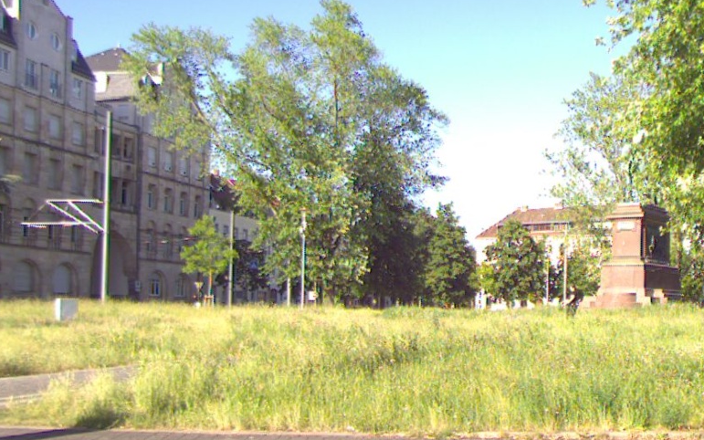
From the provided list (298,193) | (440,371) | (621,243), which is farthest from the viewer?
(298,193)

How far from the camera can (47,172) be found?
77852 mm

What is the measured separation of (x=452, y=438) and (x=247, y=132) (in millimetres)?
53953

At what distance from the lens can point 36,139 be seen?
75766 millimetres

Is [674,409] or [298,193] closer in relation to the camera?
[674,409]

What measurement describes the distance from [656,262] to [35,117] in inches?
2012

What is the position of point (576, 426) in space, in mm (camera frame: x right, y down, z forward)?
(2491, 2191, 9601)

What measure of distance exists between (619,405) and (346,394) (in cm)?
320

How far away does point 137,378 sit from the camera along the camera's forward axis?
11545mm

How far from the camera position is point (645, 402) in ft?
33.6

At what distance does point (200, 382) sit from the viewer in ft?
38.6

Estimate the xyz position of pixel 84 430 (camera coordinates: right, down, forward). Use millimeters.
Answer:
(-2708, 2081, 9414)

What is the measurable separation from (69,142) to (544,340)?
231ft

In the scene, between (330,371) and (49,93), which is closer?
(330,371)

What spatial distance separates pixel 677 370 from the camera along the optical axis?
1136 cm

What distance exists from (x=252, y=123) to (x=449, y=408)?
50545 millimetres

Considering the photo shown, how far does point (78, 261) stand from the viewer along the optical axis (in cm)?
8043

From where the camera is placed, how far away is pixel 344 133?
63154 millimetres

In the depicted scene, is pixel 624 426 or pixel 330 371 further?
pixel 330 371

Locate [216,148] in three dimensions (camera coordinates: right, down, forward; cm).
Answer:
(-876, -447, 6183)

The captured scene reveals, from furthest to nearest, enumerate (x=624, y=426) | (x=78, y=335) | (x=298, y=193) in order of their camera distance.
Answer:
(x=298, y=193)
(x=78, y=335)
(x=624, y=426)

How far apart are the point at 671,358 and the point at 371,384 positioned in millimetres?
4234

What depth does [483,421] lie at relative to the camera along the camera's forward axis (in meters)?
9.70
